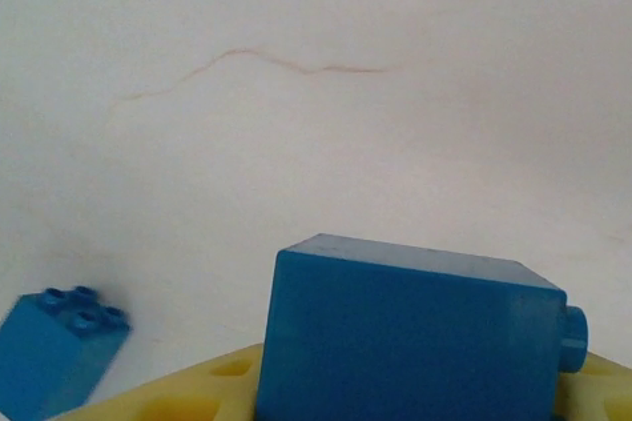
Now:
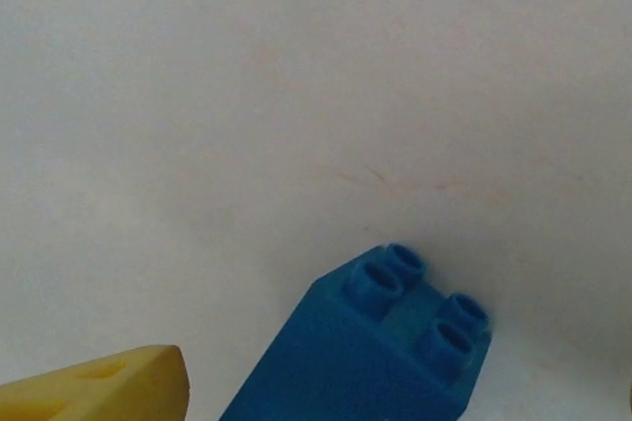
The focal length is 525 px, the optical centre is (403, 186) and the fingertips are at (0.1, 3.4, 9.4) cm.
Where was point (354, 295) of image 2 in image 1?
[39, 303]
